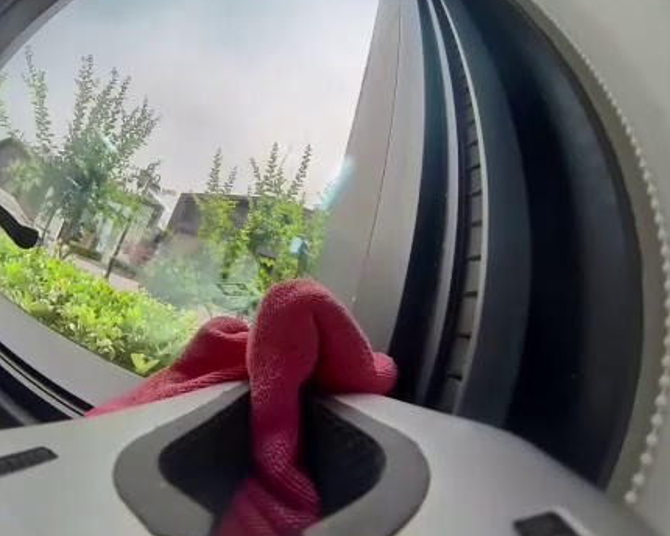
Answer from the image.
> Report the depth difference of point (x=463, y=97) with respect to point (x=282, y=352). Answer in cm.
4.8
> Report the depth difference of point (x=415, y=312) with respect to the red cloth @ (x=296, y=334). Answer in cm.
2.8
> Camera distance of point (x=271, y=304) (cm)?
7.7
